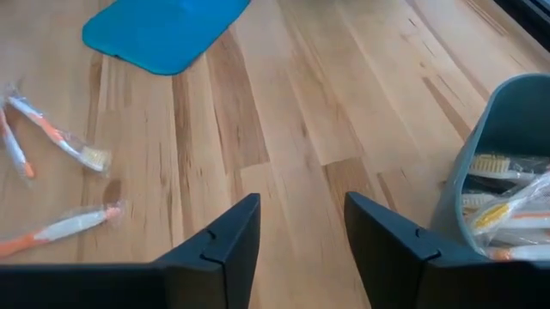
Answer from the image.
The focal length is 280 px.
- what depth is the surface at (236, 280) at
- Approx. 6.9 cm.
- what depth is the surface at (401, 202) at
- Approx. 23.4 cm.
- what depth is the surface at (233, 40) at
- Approx. 34.9 cm.
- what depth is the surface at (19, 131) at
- Approx. 30.7 cm.
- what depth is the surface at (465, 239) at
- Approx. 14.8 cm.
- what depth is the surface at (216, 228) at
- Approx. 7.4 cm.
